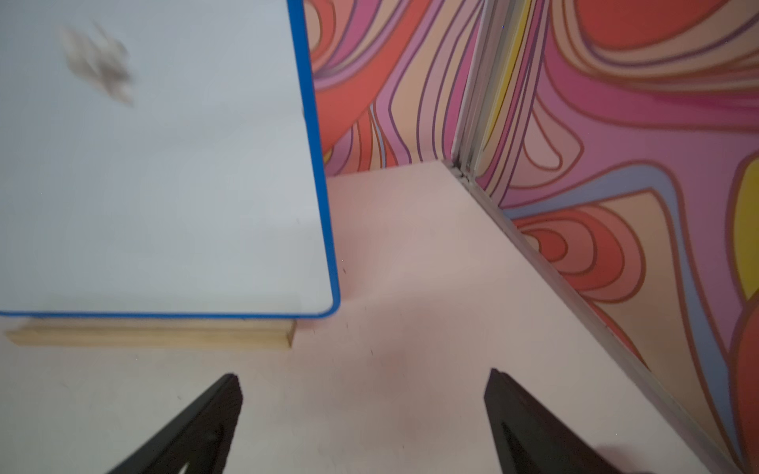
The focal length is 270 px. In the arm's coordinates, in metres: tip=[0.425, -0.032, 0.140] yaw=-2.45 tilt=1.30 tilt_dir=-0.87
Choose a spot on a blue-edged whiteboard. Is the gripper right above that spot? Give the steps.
Blue-edged whiteboard: at (165, 164)
Spot straight below the gripper: (371, 464)
Gap right in the image: about -0.113 m
Gap up in the image: about 0.092 m
Image right, in the arm's axes = (cos(yaw), sin(yaw)) = (cos(-2.45), sin(-2.45)) = (-0.770, -0.638)
Image up, in the arm's axes = (-sin(yaw), cos(yaw)) = (0.638, -0.770)
Move = gap right * image right + gap up * image up = -0.113 * (-0.770, -0.638) + 0.092 * (0.638, -0.770) = (0.146, 0.001) m
New position = tip + move = (0.425, -0.032) + (0.146, 0.001) = (0.571, -0.031) m
Length of the move = sqrt(0.146^2 + 0.001^2) = 0.146 m
Lined up (within 0.02 m)? 0.146 >= 0.02, so no
